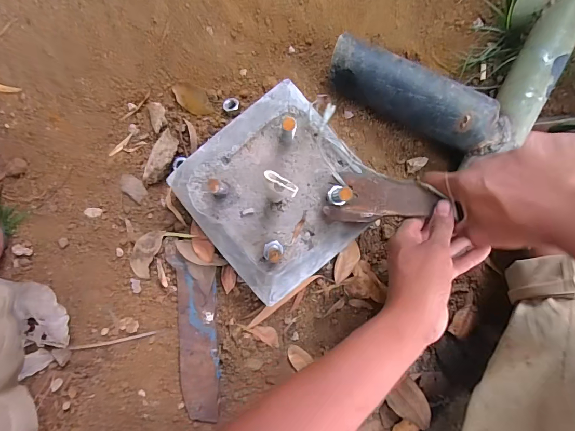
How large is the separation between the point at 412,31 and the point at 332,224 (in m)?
0.331

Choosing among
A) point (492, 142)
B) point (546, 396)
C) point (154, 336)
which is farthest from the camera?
point (154, 336)

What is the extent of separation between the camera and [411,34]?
53.2 centimetres

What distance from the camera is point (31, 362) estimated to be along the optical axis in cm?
44.9

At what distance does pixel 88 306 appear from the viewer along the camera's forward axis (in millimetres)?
482

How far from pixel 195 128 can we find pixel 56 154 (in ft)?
0.667

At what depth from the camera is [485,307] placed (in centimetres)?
50.7

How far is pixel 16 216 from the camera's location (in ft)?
1.611

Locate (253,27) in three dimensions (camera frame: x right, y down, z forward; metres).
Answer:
(-0.052, -0.284, 0.534)

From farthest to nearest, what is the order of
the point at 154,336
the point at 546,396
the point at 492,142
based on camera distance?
1. the point at 154,336
2. the point at 492,142
3. the point at 546,396

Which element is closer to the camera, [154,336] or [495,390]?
[495,390]

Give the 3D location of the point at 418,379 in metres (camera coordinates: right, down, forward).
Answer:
(0.186, 0.232, 0.502)

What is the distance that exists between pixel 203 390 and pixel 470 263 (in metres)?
0.370

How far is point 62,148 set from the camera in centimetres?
51.3

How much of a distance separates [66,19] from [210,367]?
1.820 feet

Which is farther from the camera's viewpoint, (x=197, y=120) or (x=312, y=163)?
(x=197, y=120)

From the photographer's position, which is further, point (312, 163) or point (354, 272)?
point (354, 272)

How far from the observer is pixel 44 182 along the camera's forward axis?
1.645 ft

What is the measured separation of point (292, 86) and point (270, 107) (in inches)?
1.54

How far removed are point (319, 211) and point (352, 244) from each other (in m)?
0.090

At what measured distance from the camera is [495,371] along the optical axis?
39.1 centimetres

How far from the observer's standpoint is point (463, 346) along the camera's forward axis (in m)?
0.513

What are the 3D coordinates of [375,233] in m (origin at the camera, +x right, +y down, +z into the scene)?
(0.124, 0.025, 0.500)
